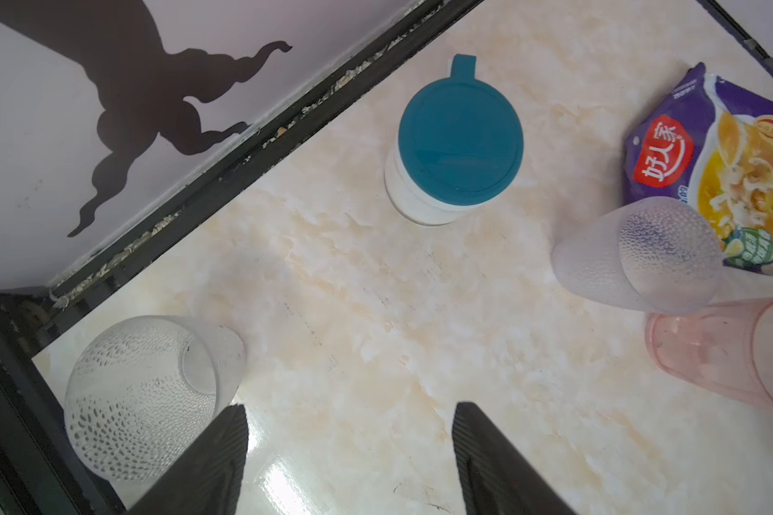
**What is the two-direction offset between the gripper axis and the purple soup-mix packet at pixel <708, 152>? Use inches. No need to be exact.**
right by 13 / up by 1

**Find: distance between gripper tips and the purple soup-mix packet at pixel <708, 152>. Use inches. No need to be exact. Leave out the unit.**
16

